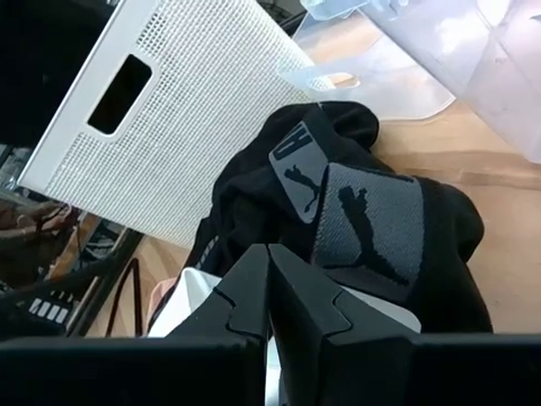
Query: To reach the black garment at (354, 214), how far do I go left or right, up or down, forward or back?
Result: 24 millimetres right / 14 millimetres up / 5 millimetres forward
